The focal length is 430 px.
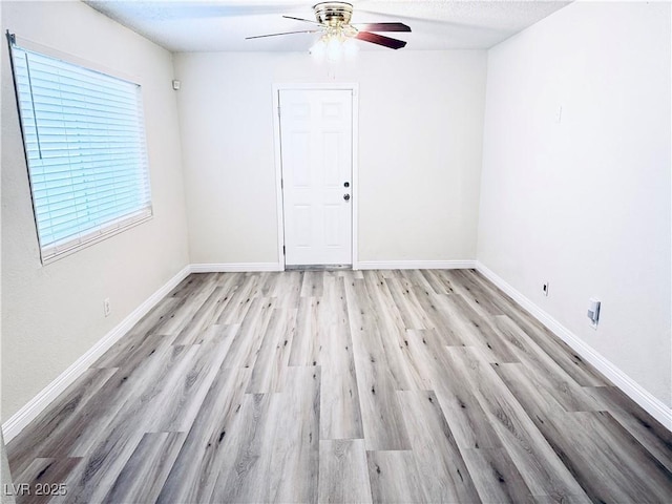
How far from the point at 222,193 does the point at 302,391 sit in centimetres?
299

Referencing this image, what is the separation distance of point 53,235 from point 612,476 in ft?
10.5

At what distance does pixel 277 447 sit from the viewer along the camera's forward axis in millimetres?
2135

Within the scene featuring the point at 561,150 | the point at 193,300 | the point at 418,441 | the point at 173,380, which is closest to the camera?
the point at 418,441

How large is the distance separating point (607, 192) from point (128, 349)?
136 inches

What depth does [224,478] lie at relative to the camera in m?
1.94

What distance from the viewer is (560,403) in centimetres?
246

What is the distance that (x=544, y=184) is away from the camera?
3.54 m

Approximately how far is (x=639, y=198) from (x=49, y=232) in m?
3.43

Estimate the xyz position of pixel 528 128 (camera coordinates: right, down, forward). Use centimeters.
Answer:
(170, -109, 381)

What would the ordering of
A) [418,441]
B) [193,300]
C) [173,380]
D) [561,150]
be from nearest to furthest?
[418,441]
[173,380]
[561,150]
[193,300]

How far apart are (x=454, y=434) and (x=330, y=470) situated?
2.23ft

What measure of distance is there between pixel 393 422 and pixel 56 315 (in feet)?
6.85

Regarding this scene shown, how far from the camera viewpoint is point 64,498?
1.82 m

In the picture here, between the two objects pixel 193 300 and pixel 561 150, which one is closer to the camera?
pixel 561 150

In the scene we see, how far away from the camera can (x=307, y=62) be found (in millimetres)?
4668

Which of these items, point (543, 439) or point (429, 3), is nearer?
point (543, 439)

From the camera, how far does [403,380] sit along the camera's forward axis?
2.74 m

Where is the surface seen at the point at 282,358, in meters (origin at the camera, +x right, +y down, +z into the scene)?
(-0.37, 0.75, 3.03)

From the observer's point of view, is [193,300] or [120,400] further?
[193,300]

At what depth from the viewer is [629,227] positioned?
8.32 ft

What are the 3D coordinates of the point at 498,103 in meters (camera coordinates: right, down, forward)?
(1.67, -1.53, 4.47)

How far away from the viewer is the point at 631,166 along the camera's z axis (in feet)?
8.24
